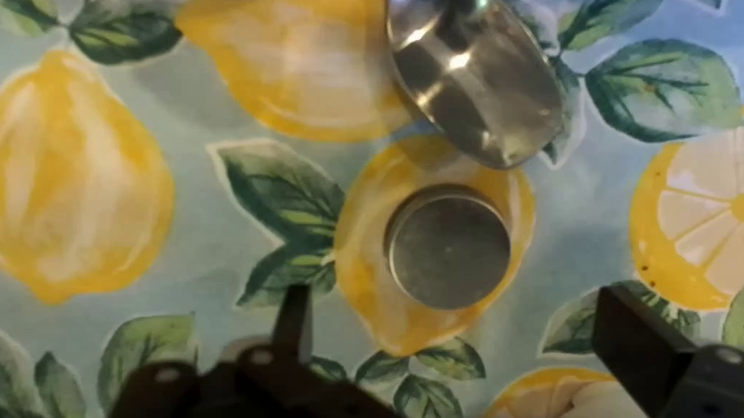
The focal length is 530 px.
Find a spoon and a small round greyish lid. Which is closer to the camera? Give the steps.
Spoon: pixel (475, 75), depth ~ 14.9 cm
Small round greyish lid: pixel (446, 236), depth ~ 17.7 cm
Compare the depths: 14.9 < 17.7
Answer: spoon
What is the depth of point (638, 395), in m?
0.14
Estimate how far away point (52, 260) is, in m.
0.18
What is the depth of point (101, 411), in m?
0.20
